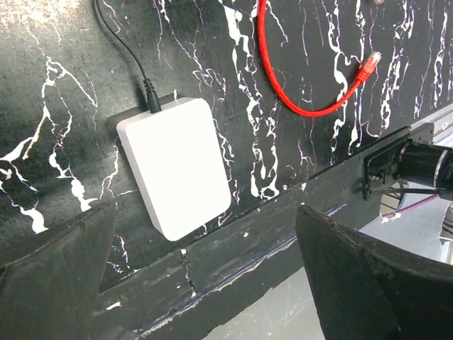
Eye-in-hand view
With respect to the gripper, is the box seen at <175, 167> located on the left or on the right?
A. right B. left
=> B
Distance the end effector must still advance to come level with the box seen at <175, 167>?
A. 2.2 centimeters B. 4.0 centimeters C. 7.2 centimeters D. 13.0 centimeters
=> C
